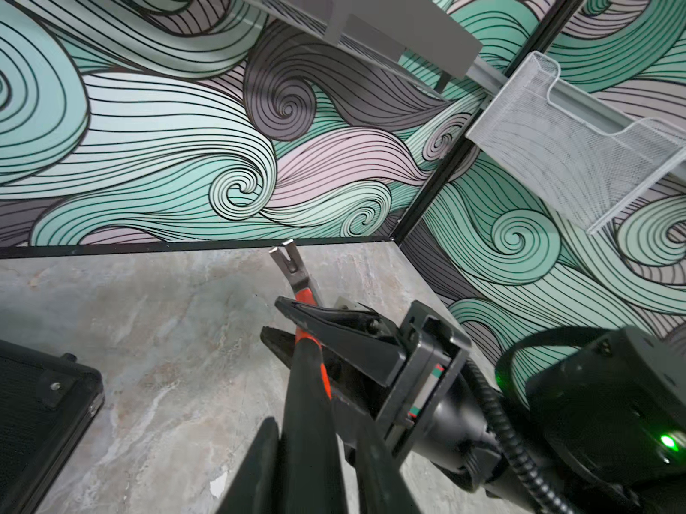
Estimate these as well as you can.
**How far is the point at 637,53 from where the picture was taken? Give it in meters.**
~0.525 m

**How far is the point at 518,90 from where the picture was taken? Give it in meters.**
~0.551 m

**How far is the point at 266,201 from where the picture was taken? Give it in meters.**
~0.532 m

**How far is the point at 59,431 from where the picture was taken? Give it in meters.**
~0.203 m

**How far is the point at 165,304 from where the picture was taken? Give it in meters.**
~0.367 m

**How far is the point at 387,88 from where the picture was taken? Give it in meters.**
~0.503 m

